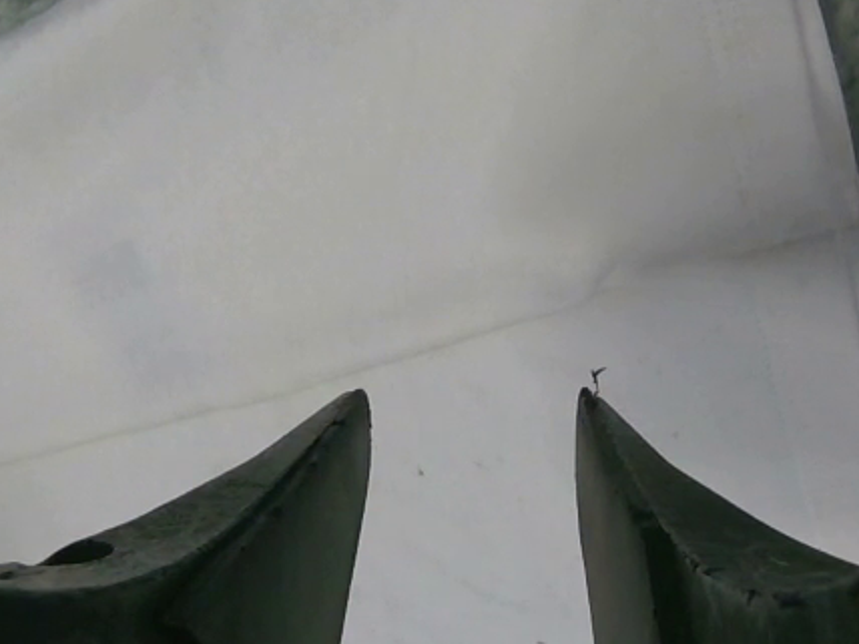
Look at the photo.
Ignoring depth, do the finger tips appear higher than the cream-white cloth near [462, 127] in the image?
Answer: no
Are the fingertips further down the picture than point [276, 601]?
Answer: no
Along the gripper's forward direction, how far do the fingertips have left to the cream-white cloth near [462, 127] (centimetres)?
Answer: 7.5
